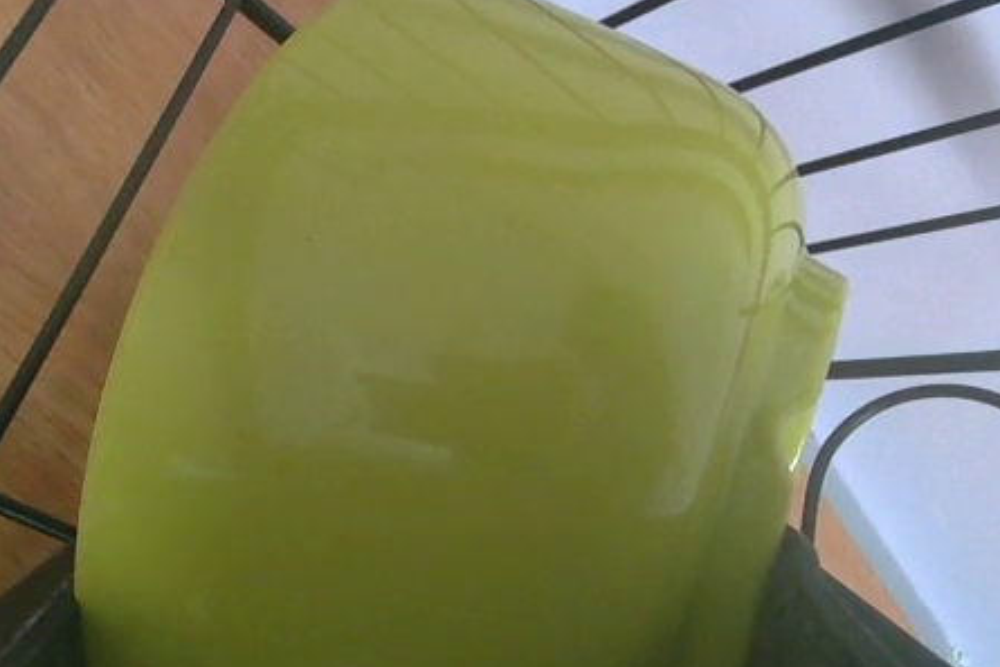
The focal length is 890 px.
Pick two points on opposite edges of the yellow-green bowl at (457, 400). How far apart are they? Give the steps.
Real size: about 6.3 cm
Edges: (124, 329), (784, 523)
Size in the image = sqrt((784 - 124)^2 + (523 - 329)^2) = 688 px
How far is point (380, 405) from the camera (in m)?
0.073
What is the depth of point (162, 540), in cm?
7.3
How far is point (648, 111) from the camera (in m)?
0.081
